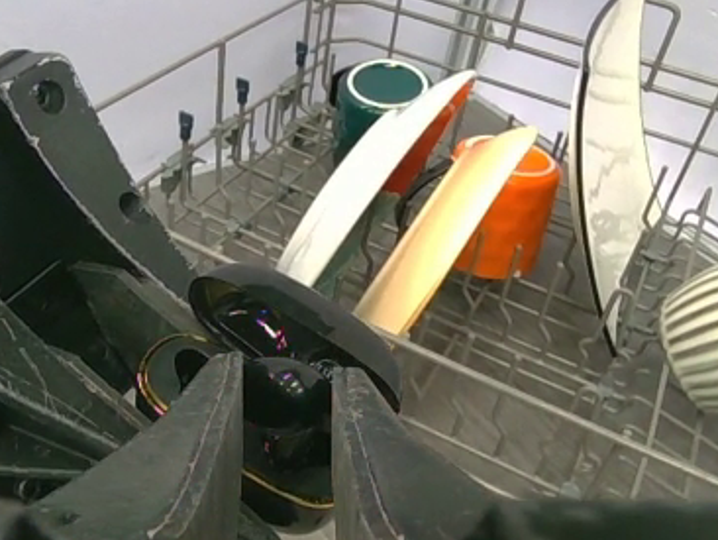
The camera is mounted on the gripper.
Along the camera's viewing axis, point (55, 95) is 17.8 cm out.
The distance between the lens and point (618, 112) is 56.8 cm.
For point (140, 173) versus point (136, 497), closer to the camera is point (136, 497).
